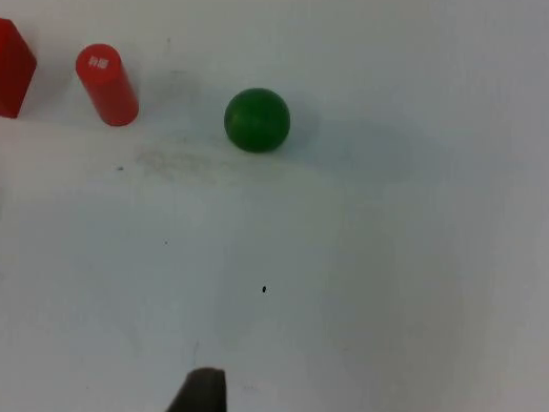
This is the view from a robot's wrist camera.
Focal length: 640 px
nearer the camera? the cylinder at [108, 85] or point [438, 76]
The cylinder at [108, 85]
